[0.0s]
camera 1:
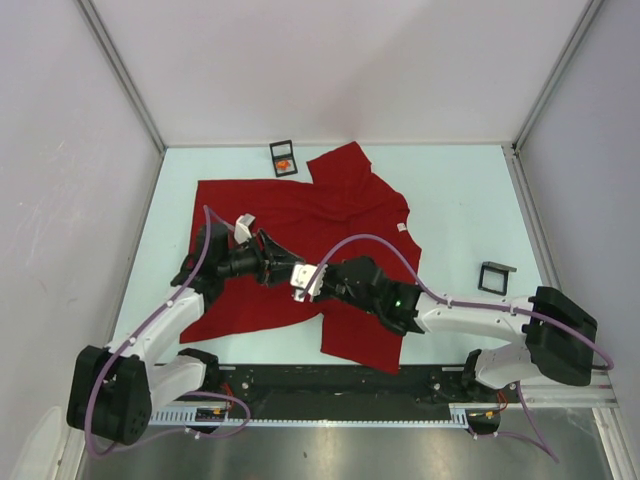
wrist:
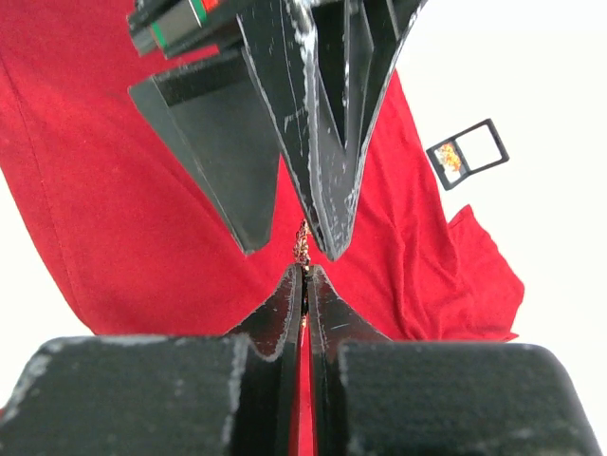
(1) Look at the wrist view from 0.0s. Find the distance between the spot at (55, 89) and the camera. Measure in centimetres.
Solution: 27.1
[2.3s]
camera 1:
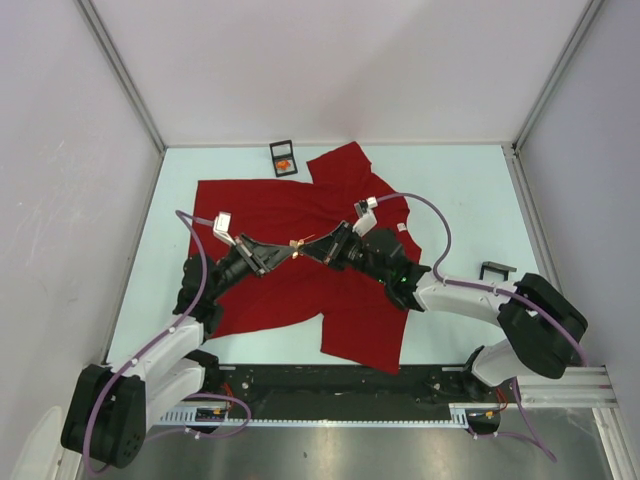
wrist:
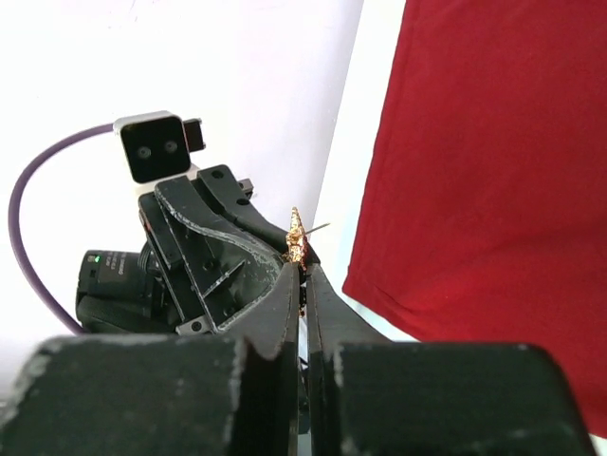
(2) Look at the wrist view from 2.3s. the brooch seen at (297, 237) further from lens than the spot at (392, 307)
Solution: No.
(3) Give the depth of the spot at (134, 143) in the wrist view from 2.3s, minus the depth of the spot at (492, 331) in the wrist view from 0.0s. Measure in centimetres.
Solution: -25.4
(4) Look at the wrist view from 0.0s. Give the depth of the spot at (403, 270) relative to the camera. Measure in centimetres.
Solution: 44.6
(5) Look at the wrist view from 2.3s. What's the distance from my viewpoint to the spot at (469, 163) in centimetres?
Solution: 33.7
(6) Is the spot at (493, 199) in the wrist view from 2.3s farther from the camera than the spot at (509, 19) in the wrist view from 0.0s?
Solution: No.
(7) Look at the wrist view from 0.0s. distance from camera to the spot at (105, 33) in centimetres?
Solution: 30.4
